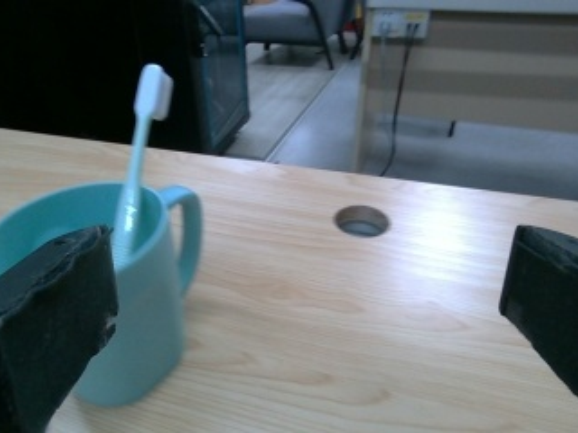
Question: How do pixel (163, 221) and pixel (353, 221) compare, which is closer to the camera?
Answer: Pixel (163, 221).

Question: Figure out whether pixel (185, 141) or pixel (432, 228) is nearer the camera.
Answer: Pixel (432, 228) is nearer.

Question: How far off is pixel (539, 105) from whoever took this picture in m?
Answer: Its depth is about 1.22 m.

